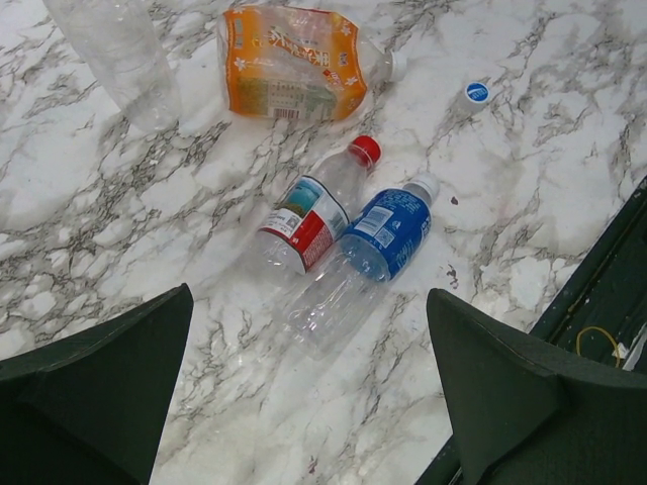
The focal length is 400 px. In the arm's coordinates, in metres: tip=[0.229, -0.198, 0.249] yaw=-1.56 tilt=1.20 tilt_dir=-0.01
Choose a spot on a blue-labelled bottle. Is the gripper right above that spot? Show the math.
Blue-labelled bottle: at (342, 290)
Where the gripper would land: (309, 348)
Offset right in the image ≈ 0.031 m
Offset up in the image ≈ 0.056 m
Image right, in the arm's axes = (cos(yaw), sin(yaw)) = (cos(-1.56), sin(-1.56)) = (0.011, -1.000)
Image up, in the arm's axes = (-sin(yaw), cos(yaw)) = (1.000, 0.011)
Move = offset right × image right + offset up × image up = 0.031 × (0.011, -1.000) + 0.056 × (1.000, 0.011) = (0.056, -0.030) m
Target = tip + move = (0.229, -0.198) + (0.056, -0.030) = (0.285, -0.228) m
Distance to move = √(0.056² + (-0.030)²) = 0.064 m
Lined up (within 0.02 m)? 0.064 ≥ 0.02, so no
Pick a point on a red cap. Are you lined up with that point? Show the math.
Red cap: at (365, 147)
Where the gripper would land: (309, 348)
Offset right in the image ≈ 0.054 m
Offset up in the image ≈ 0.194 m
Image right, in the arm's axes = (cos(yaw), sin(yaw)) = (cos(-1.56), sin(-1.56)) = (0.011, -1.000)
Image up, in the arm's axes = (-sin(yaw), cos(yaw)) = (1.000, 0.011)
Move = offset right × image right + offset up × image up = 0.054 × (0.011, -1.000) + 0.194 × (1.000, 0.011) = (0.195, -0.052) m
Target = tip + move = (0.229, -0.198) + (0.195, -0.052) = (0.424, -0.250) m
Distance to move = √(0.195² + (-0.052)²) = 0.202 m
Lined up (within 0.02 m)? 0.202 ≥ 0.02, so no
